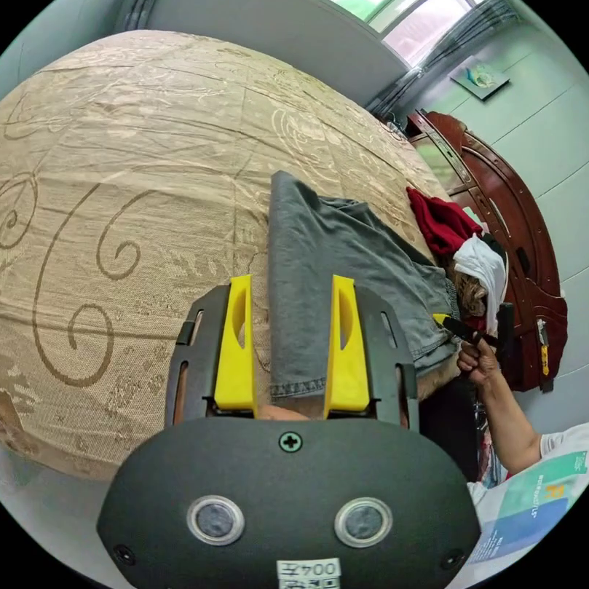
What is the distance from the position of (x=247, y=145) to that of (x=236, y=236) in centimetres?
23.1

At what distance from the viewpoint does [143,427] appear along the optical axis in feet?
0.447

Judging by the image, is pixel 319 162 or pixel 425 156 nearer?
pixel 319 162

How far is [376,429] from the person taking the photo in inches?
1.98

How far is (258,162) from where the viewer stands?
1.096 feet

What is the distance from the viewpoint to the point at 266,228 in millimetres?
292

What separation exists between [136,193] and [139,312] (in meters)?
0.163

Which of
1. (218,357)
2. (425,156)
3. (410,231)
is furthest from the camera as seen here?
(425,156)

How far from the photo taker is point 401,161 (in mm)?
1006

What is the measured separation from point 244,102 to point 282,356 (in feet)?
2.028

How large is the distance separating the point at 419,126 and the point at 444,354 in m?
2.122

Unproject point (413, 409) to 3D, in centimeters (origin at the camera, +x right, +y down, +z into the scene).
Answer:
(4.4, 4.3, 6.2)

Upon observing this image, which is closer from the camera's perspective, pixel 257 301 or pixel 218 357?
pixel 218 357

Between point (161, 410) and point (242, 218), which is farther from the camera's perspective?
point (242, 218)

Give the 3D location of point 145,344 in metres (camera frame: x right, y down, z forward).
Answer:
(-0.145, 0.051, 0.166)

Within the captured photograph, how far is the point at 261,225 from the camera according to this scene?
28.9 cm

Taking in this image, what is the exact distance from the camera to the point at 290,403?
0.730 ft

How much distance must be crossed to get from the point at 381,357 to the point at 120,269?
247 mm

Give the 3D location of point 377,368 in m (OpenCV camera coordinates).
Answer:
(0.032, 0.029, 0.074)

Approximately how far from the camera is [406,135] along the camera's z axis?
1.463 metres

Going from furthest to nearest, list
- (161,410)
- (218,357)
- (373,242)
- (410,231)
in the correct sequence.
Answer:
(410,231) → (373,242) → (161,410) → (218,357)

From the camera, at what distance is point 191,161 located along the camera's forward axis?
0.259 meters

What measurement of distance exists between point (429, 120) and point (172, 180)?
2349mm
